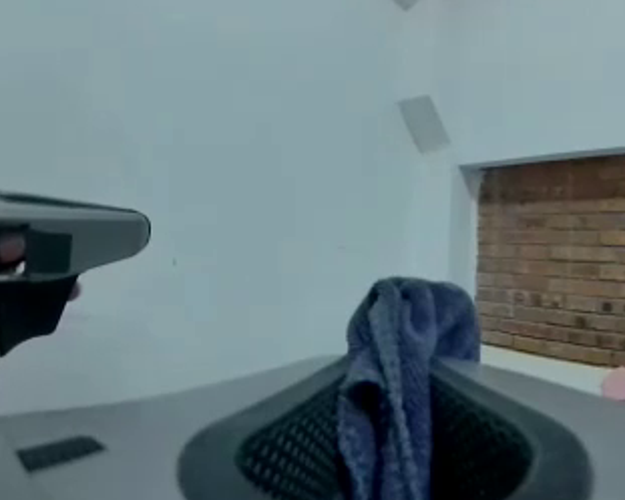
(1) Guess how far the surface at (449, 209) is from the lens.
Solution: 101.9 cm
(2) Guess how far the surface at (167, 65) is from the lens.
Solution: 59.5 cm
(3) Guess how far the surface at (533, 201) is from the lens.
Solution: 92.5 cm
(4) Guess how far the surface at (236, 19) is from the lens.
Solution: 66.2 cm
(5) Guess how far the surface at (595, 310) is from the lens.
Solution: 74.2 cm
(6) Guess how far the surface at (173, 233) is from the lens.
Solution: 64.9 cm
